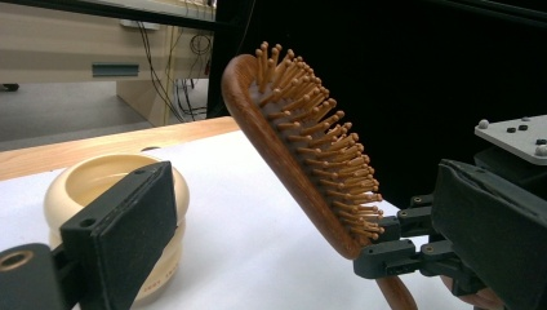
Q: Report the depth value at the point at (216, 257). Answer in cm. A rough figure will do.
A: 30
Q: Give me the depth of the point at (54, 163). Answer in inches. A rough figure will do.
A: 15
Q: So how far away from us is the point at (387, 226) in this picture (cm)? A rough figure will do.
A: 21
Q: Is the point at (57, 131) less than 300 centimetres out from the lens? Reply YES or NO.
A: YES
